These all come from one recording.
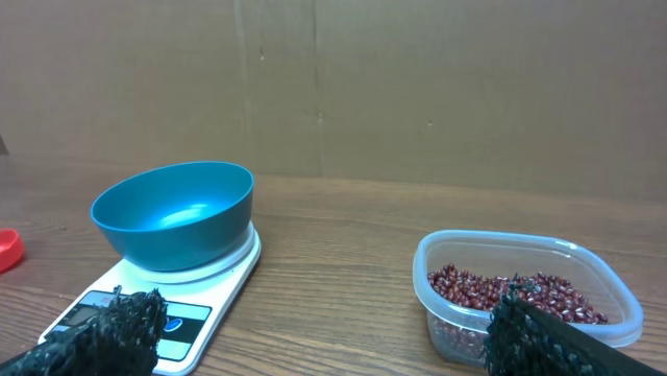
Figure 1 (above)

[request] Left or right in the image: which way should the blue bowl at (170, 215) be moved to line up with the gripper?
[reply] Right.
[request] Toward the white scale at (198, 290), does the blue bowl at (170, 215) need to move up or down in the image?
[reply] Down.
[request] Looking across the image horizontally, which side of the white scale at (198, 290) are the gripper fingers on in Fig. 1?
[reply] Right.
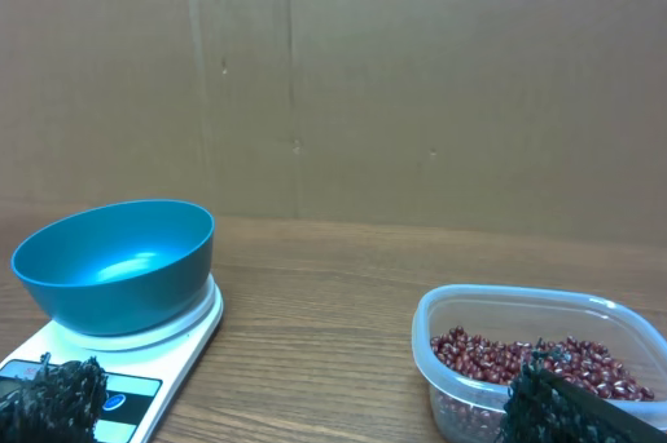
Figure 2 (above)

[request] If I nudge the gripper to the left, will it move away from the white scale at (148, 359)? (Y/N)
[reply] N.
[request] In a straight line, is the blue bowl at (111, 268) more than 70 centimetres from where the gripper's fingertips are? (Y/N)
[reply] N.
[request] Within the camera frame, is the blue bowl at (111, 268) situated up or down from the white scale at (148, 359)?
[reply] Up.
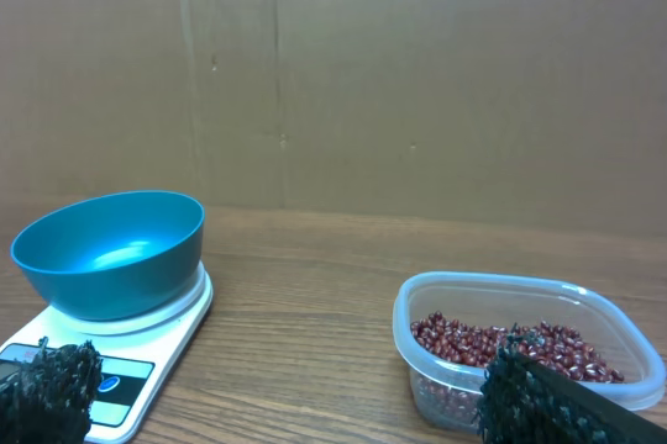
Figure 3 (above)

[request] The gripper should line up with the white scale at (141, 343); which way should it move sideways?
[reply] Left.
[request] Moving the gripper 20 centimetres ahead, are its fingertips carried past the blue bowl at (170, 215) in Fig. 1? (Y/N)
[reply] N.
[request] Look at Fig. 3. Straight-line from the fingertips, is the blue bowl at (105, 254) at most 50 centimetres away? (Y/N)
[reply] Y.
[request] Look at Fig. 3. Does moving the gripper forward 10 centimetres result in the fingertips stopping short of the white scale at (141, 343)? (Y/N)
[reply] Y.
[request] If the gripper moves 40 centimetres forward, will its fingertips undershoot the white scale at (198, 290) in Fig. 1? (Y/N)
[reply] N.
